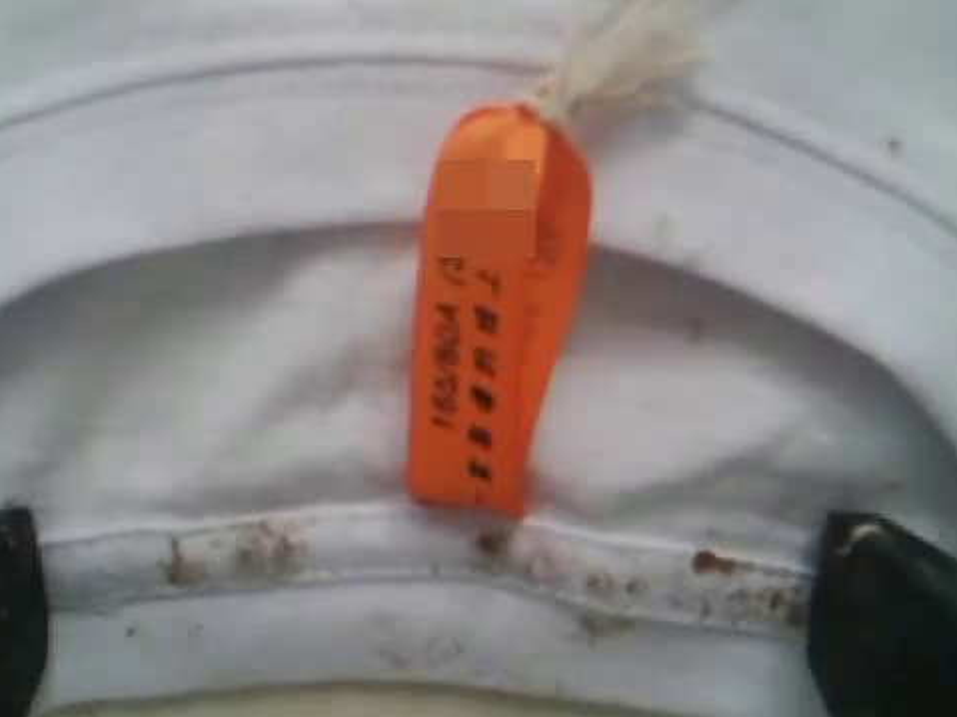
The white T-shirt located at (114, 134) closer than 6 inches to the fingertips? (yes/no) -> yes
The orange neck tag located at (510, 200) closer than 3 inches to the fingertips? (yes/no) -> yes
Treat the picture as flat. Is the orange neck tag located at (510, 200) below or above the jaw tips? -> above
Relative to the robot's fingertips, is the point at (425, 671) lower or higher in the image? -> lower
